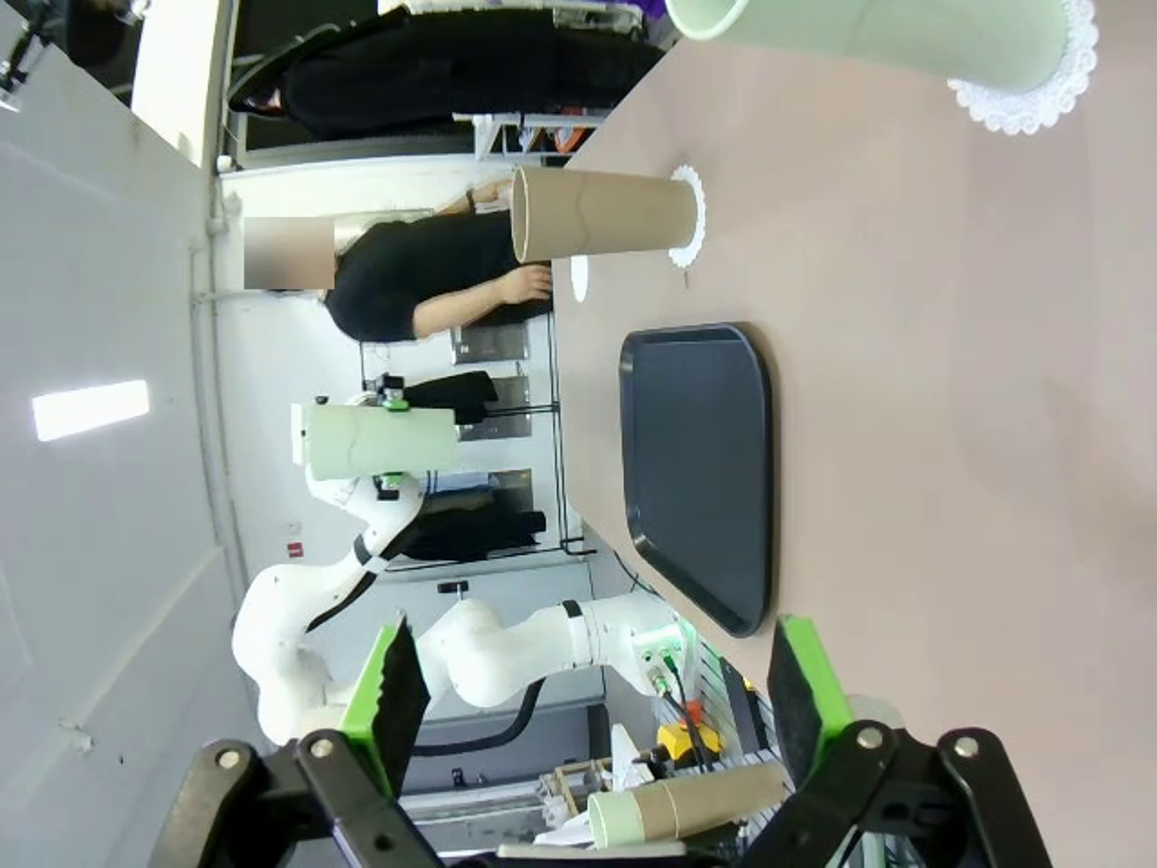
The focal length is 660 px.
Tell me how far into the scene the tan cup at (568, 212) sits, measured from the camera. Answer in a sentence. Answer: Along the camera's viewing axis, the tan cup at (568, 212) is 52.9 centimeters out.
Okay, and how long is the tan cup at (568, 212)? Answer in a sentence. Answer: The maximum extent of the tan cup at (568, 212) is roughly 16.8 centimeters.
